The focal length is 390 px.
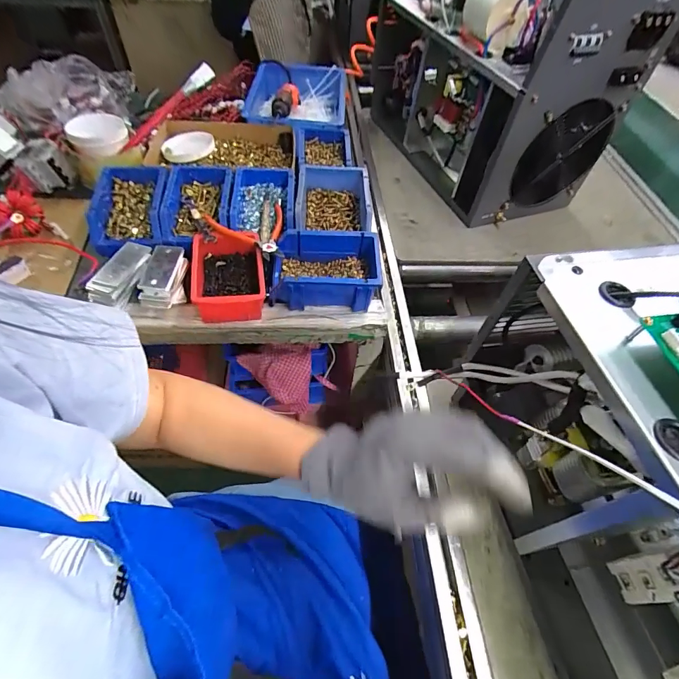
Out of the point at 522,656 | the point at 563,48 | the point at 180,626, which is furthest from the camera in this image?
the point at 563,48

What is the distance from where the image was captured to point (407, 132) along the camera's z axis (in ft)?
3.09

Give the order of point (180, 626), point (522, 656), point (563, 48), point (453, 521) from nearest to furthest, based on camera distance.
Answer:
point (180, 626)
point (453, 521)
point (522, 656)
point (563, 48)

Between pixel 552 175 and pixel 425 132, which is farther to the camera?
pixel 425 132

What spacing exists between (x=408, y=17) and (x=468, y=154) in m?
0.31

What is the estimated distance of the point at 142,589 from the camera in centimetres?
20.7

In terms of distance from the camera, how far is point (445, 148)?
938 millimetres

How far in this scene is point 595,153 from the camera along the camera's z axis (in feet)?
2.39

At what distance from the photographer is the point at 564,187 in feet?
2.56

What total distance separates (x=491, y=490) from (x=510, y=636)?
27.4cm

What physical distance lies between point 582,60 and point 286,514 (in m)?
0.77

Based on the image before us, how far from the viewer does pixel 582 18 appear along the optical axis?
50.9 cm

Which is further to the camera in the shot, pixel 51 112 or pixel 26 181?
pixel 51 112

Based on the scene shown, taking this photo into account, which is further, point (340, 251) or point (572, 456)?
point (340, 251)

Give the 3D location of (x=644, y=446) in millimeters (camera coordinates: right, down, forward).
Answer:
(229, 80, 294)

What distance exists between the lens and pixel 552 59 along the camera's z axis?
0.54 metres

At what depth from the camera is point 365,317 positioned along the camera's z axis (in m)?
0.59

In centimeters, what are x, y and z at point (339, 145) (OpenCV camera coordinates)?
(0.1, -39.2, 79.3)

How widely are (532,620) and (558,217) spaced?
0.75 metres

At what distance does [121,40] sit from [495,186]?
1703mm

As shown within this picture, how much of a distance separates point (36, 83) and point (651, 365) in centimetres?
114.8

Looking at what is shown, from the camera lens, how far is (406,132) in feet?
3.10

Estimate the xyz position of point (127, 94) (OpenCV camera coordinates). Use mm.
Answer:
(-510, -588, 944)
